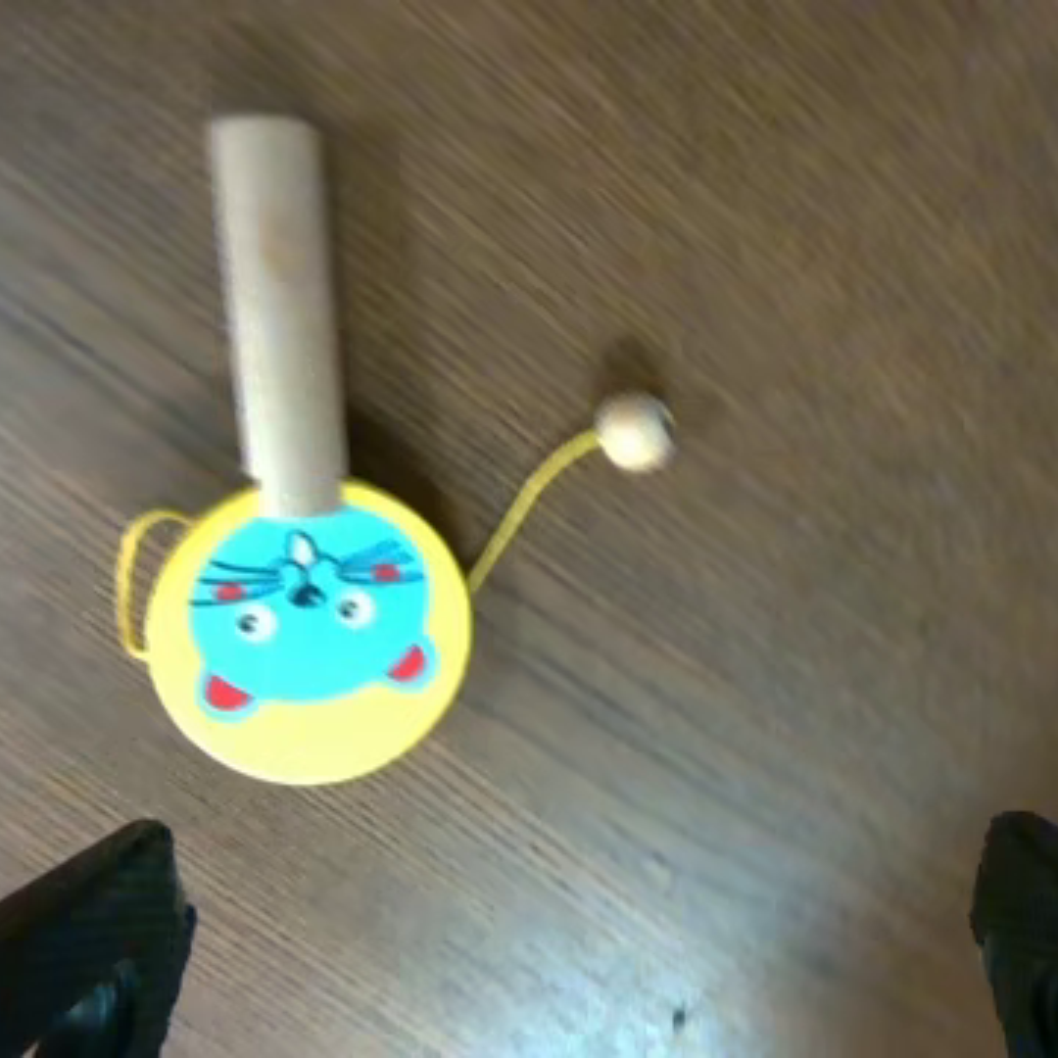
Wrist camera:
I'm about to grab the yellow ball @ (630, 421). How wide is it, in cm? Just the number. 1.2
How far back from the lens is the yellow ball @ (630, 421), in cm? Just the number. 15.9
